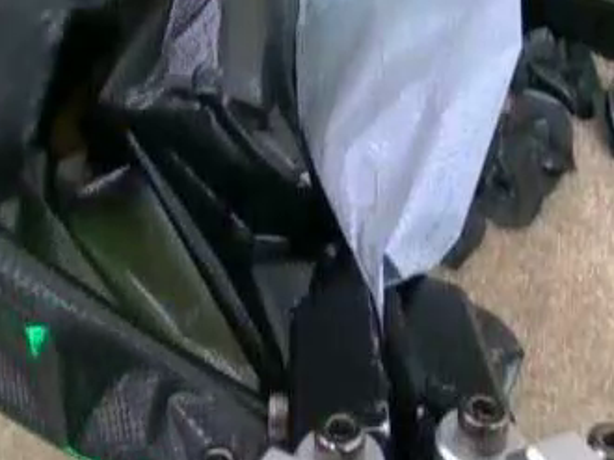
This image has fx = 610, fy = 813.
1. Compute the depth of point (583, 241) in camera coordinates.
47.9 centimetres
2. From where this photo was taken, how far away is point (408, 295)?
11.9 centimetres
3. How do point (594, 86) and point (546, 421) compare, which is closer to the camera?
point (546, 421)
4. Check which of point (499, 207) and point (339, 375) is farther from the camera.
point (499, 207)
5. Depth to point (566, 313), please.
45.1 centimetres
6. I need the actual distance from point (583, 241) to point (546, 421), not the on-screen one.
12.6 centimetres
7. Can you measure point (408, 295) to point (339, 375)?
2.5 centimetres
